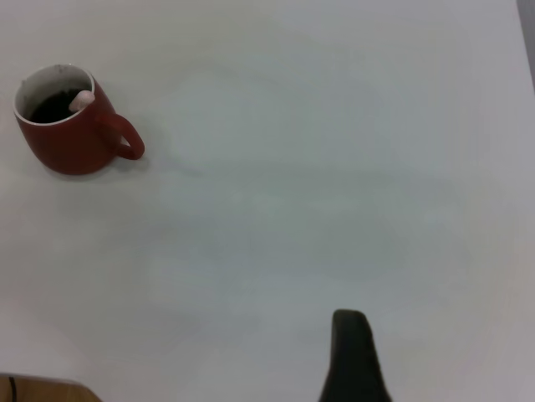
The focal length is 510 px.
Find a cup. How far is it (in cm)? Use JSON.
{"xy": [71, 126], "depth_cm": 49.5}
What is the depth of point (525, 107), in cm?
60.6
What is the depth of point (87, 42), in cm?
64.9
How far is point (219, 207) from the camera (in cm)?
54.0
